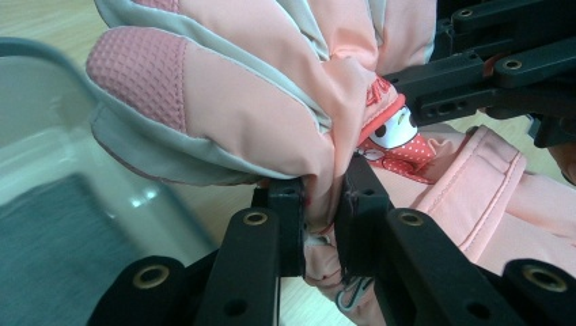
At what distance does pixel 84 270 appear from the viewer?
192mm

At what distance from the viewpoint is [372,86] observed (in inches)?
3.56

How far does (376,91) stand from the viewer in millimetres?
90

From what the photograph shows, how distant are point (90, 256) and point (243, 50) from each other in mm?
194

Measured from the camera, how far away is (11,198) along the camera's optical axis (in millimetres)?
214

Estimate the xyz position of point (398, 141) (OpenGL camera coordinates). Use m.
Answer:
(0.035, 0.007, -0.092)

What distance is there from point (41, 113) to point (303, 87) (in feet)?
0.784

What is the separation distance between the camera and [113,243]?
0.671 feet

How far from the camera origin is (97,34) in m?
0.295

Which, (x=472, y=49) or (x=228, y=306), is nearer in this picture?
(x=228, y=306)

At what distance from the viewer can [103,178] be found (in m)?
0.238

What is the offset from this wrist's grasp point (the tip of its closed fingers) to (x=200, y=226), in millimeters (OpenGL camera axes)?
(-83, -45, -134)

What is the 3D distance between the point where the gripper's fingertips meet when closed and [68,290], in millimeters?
181

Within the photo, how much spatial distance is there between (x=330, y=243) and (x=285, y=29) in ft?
0.221

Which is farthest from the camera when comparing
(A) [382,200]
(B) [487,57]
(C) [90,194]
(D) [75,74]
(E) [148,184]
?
(E) [148,184]

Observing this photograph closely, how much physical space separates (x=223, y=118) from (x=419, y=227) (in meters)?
0.052

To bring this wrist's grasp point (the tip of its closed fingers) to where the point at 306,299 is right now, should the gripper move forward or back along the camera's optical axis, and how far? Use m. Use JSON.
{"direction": "forward", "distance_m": 0.134}

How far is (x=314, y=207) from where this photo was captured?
0.092 meters

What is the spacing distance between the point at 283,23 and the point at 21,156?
0.256 metres

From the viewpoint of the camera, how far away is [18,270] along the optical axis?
182 mm

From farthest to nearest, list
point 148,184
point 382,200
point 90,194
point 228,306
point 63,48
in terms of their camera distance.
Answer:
point 63,48, point 148,184, point 90,194, point 382,200, point 228,306

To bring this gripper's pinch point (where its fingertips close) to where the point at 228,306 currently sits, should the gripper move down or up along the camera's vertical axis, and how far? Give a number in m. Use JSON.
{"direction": "down", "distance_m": 0.016}

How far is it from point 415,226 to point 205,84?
2.31 inches

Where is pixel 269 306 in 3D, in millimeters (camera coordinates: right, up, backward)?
(-3, -24, -49)

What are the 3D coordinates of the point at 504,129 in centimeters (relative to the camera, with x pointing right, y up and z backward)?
(30.8, 4.8, -41.6)

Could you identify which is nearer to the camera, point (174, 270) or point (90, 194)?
point (174, 270)

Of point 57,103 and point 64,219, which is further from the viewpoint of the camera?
point 57,103
